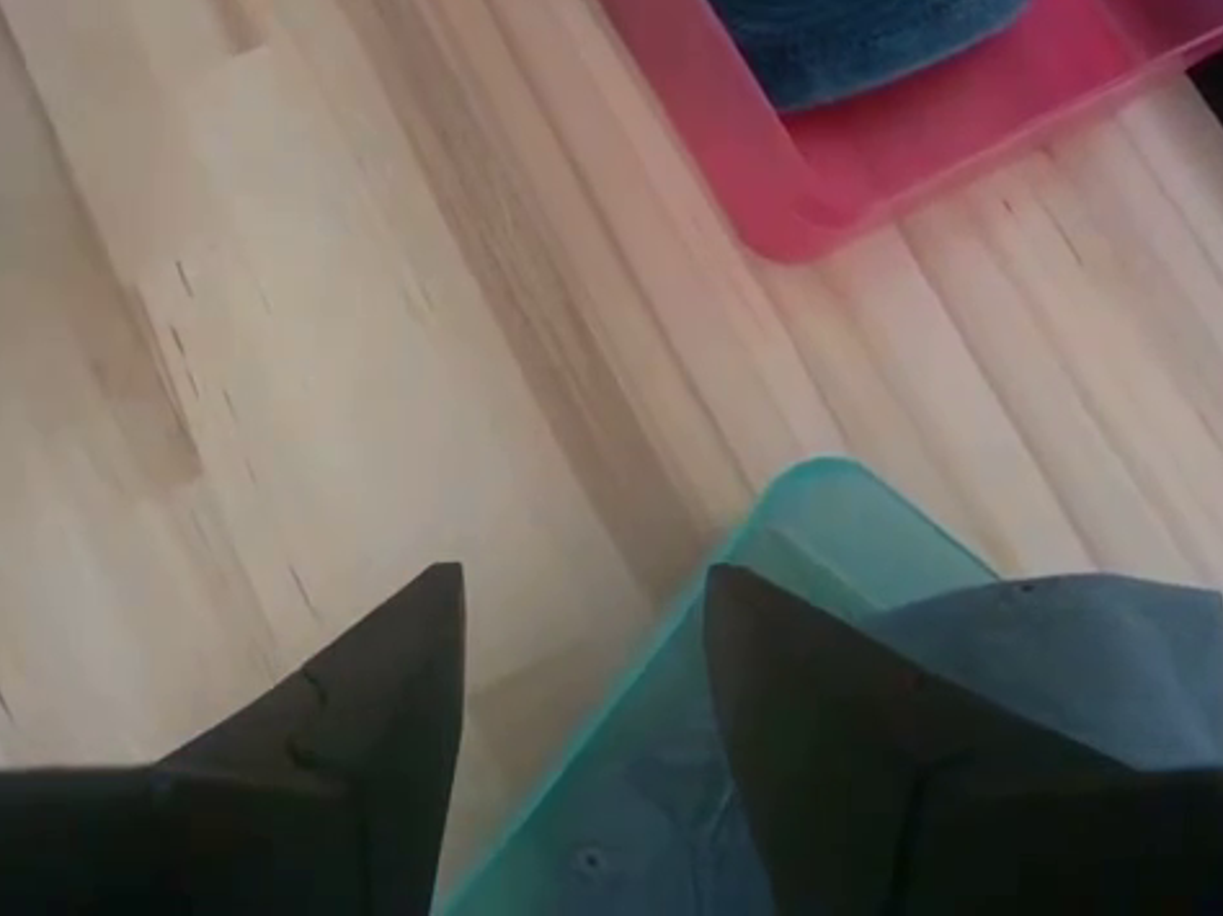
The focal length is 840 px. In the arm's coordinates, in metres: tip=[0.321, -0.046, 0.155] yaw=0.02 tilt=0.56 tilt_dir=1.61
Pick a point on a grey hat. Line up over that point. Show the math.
Grey hat: at (1079, 664)
Going straight down, the gripper lands at: (556, 613)
Offset right in the picture: about 0.103 m
Offset up in the picture: about -0.011 m
Picture right, in the arm's axes = (cos(yaw), sin(yaw)) = (cos(0.02), sin(0.02)) = (1.000, 0.020)
Picture up, in the arm's axes = (-sin(yaw), cos(yaw)) = (-0.020, 1.000)
Move = offset right * picture right + offset up * picture up = 0.103 * (1.000, 0.020) + (-0.011) * (-0.020, 1.000) = (0.103, -0.009) m
New position = tip + move = (0.321, -0.046) + (0.103, -0.009) = (0.424, -0.055) m
Distance to move = sqrt(0.103^2 + (-0.009)^2) = 0.103 m
Lined up before moving (within 0.02 m)? 0.103 >= 0.02, so no
